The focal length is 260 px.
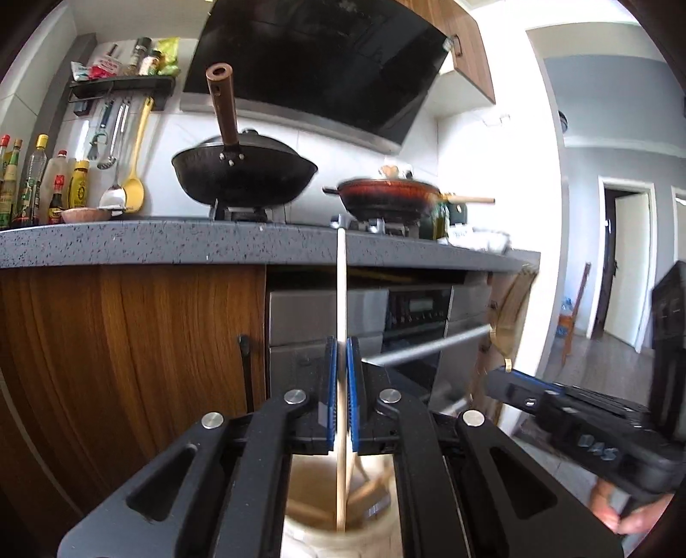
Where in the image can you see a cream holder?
(377,528)

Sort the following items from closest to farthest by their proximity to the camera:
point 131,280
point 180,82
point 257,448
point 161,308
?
point 257,448
point 131,280
point 161,308
point 180,82

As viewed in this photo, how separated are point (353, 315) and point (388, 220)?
41.4 centimetres

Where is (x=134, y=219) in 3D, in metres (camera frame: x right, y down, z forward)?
(-0.626, -0.191, 0.611)

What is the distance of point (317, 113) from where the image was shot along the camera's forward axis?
802 millimetres

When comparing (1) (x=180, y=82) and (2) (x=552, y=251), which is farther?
(2) (x=552, y=251)

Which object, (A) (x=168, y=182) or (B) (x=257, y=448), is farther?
(A) (x=168, y=182)

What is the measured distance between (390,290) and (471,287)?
277 mm

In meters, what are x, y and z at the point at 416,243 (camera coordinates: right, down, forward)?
(0.123, -0.062, 0.409)

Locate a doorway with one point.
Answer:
(622,266)

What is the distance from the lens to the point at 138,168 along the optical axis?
0.588m

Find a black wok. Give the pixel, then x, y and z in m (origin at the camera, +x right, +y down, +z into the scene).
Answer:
(240, 180), at (-0.192, -0.195, 0.461)

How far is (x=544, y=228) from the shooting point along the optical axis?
0.805m

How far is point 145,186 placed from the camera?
2.021 ft

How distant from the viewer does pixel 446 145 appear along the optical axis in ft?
3.899

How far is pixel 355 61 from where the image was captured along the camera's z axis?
686 mm

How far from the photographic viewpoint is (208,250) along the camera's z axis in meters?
0.252

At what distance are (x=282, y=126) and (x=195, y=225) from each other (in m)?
0.770

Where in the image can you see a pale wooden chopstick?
[341,292]

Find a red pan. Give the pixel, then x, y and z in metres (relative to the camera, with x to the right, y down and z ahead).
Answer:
(390,198), at (0.137, -0.223, 0.673)

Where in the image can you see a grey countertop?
[172, 245]

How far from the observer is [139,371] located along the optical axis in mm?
245

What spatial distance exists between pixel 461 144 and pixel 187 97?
1.226 metres
